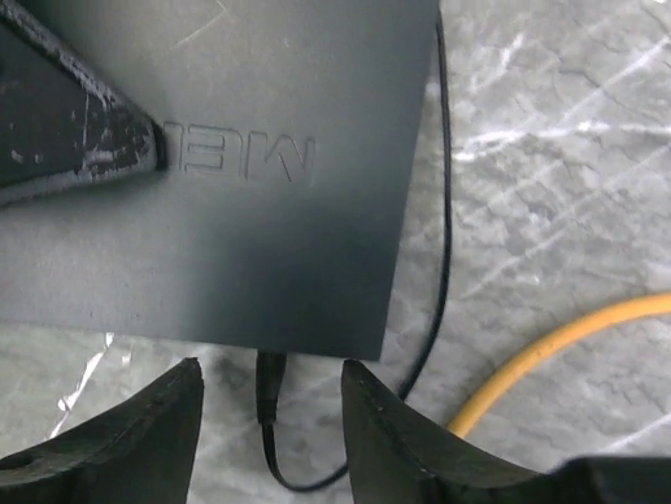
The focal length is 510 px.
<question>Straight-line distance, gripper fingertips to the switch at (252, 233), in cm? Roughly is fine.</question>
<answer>4</answer>
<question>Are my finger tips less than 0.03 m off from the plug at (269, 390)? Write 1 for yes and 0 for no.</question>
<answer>1</answer>
